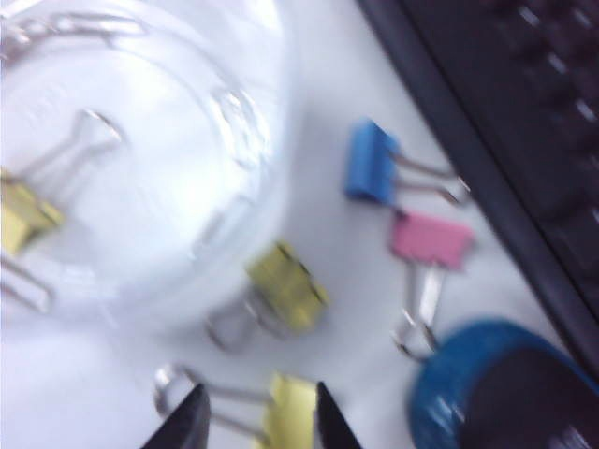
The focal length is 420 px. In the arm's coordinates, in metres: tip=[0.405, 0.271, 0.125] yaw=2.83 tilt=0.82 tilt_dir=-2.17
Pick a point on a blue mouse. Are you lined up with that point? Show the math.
Blue mouse: pixel (495, 387)
Spot straight below the gripper: (240, 369)
Gap right in the picture ≈ 0.068 m
Gap up in the picture ≈ -0.002 m
Picture right, in the arm's axes = (cos(yaw), sin(yaw)) = (cos(2.83), sin(2.83)) = (-0.952, 0.307)
Picture up, in the arm's axes = (-sin(yaw), cos(yaw)) = (-0.307, -0.952)
Move = gap right × picture right + gap up × picture up = 0.068 × (-0.952, 0.307) + (-0.002) × (-0.307, -0.952) = (-0.064, 0.023) m
New position = tip + move = (0.405, 0.271) + (-0.064, 0.023) = (0.341, 0.294) m
Distance to move = √((-0.064)² + 0.023²) = 0.068 m
Lined up (within 0.02 m)? 0.068 ≥ 0.02, so no
